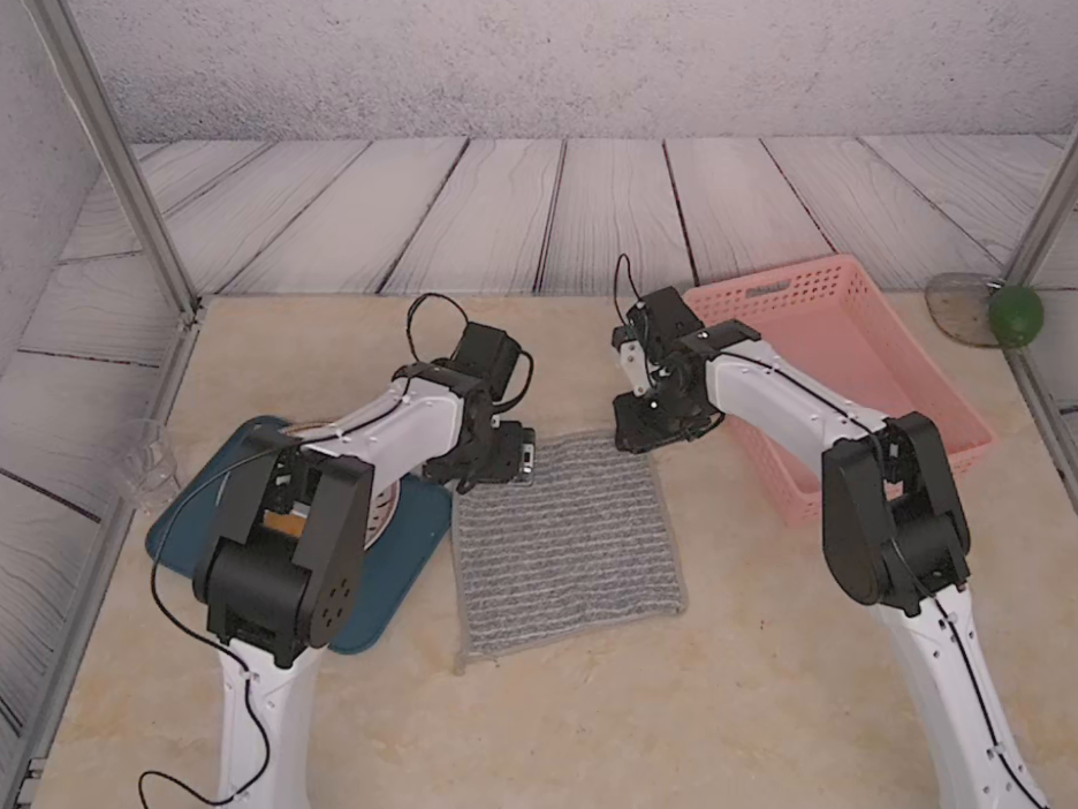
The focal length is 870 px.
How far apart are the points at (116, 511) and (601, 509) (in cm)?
59.6
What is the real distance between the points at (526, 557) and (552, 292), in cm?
43.6
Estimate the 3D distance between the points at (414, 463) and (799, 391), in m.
0.323
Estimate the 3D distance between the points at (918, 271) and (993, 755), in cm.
75.9
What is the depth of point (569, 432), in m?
1.093
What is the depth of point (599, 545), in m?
0.979
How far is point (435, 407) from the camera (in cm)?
71.8
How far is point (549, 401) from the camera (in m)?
1.123
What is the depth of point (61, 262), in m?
0.980
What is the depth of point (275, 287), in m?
1.265
